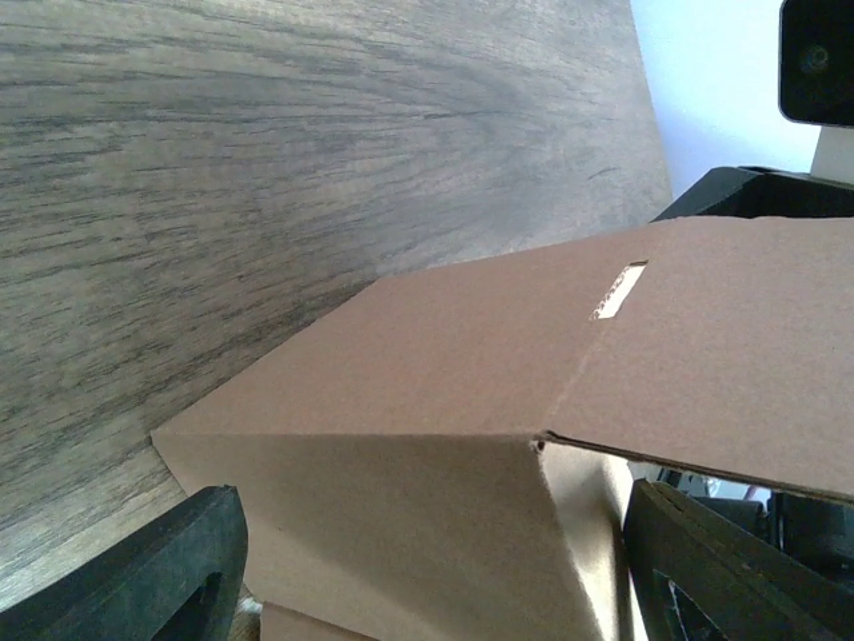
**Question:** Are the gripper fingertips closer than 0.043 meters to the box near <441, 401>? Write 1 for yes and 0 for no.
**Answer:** 1

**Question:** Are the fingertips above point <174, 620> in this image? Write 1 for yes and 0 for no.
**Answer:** 1

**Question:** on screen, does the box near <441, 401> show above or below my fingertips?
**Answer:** above

